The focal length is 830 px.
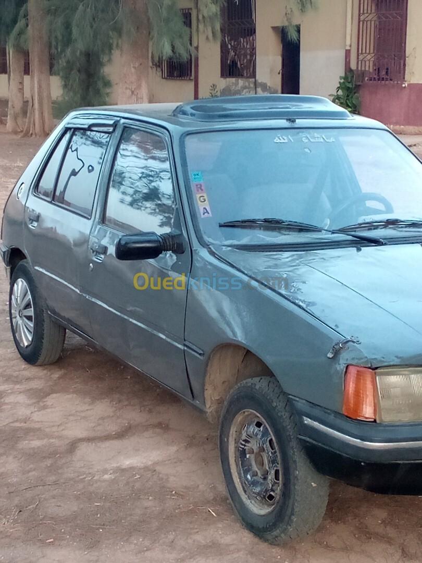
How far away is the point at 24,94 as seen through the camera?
3062 centimetres

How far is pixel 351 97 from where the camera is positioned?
1953 cm

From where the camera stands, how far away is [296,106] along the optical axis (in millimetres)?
4547

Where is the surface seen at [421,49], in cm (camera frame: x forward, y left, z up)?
(1783, -451, 497)

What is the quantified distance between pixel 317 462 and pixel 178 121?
6.59 ft

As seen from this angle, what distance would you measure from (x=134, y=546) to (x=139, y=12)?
1252cm

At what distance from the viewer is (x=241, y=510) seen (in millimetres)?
3531

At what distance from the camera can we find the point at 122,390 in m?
5.26

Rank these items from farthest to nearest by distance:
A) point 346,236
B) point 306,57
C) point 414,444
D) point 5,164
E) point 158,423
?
point 306,57, point 5,164, point 158,423, point 346,236, point 414,444

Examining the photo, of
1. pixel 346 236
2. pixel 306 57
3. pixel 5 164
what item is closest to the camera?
pixel 346 236

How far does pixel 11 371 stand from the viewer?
5605mm

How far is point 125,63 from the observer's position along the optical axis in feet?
50.8

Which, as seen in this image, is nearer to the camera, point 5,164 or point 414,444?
point 414,444

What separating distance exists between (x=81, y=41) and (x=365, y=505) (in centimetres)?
1300

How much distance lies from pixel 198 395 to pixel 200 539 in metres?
0.64

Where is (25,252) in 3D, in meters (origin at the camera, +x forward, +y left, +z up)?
(5.44, 1.22, 0.19)

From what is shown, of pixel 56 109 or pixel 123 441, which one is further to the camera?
pixel 56 109

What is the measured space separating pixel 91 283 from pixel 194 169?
0.96m

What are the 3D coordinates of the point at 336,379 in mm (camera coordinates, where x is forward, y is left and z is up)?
(2949, -446, -347)

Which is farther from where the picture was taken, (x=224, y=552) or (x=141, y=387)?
(x=141, y=387)

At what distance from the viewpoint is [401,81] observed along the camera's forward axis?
18422 millimetres

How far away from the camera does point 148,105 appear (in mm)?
4965

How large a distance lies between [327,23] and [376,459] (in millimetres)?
18433
